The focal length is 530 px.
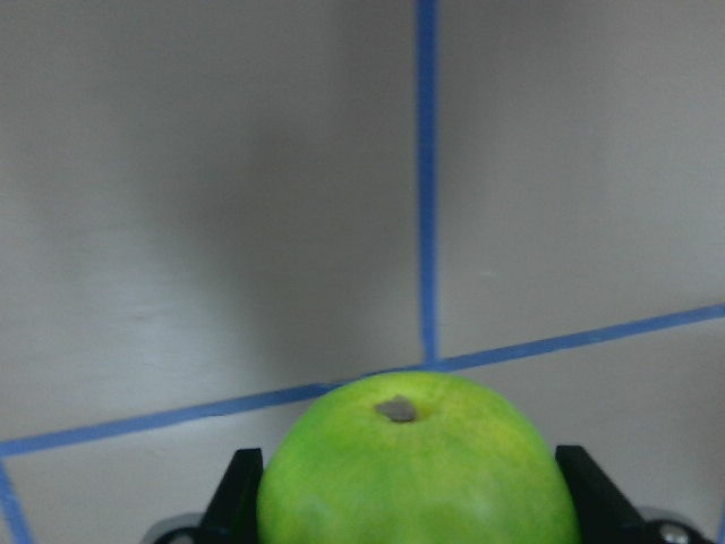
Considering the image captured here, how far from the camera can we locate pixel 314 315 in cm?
28.9

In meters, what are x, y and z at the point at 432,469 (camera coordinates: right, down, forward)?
(0.014, 0.047, 0.126)

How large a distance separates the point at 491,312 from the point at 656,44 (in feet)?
0.53

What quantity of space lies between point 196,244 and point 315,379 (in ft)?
0.34

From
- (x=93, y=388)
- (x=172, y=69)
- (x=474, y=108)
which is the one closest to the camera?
(x=172, y=69)

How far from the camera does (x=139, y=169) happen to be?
0.24 meters

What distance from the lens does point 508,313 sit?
312 mm

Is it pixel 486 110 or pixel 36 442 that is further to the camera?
pixel 36 442

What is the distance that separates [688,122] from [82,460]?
382 millimetres

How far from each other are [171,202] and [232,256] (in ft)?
0.13

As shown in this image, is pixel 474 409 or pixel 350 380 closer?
pixel 474 409

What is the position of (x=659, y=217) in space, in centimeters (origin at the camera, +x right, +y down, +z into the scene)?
(16.5, -3.1, 30.4)

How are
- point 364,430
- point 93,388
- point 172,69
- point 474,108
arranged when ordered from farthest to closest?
point 93,388 > point 474,108 > point 172,69 > point 364,430

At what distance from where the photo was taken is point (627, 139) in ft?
0.92

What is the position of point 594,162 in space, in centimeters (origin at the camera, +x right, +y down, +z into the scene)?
(11.9, -5.8, 28.3)

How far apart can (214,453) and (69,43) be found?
0.23 m

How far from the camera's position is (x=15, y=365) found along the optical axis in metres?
0.27

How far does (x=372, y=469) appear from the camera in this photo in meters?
0.13

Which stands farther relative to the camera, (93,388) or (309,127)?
(93,388)

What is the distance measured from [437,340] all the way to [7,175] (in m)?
0.23

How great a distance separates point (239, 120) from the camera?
0.24m

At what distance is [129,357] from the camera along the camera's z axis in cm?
27.9

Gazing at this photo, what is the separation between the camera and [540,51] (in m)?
0.25
